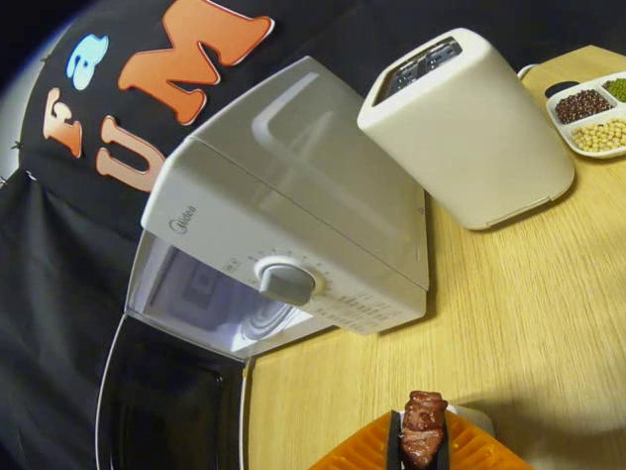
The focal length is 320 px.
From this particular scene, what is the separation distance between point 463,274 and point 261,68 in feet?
1.93

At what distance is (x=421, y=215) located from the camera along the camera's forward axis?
0.32 metres

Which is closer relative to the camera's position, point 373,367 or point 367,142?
point 373,367

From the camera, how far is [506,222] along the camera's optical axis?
0.26m

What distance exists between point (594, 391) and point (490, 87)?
237 millimetres

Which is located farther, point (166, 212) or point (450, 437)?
point (166, 212)

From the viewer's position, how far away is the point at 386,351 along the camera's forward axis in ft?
0.94

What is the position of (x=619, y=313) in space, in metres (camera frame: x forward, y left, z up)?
(0.133, -0.193, -0.052)

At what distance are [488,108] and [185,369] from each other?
1.812ft

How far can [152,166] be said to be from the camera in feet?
2.82

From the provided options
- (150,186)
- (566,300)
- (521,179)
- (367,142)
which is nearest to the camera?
(566,300)

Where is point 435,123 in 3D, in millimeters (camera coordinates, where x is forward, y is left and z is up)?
(201, -77, 91)

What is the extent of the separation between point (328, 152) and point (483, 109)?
13.6 centimetres

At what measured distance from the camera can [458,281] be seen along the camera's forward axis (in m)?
0.27

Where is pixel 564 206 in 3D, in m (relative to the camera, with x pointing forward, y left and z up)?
(0.221, -0.213, 0.038)

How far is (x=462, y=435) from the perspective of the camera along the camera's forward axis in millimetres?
87

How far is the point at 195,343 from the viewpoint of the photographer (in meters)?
0.49

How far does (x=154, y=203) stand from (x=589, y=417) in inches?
12.46

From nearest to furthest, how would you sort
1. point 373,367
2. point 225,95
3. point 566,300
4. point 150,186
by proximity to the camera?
point 566,300
point 373,367
point 225,95
point 150,186

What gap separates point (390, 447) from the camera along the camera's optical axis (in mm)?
86

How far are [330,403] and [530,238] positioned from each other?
11.04 inches

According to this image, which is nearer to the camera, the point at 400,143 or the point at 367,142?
the point at 400,143

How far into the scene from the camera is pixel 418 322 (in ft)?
0.91
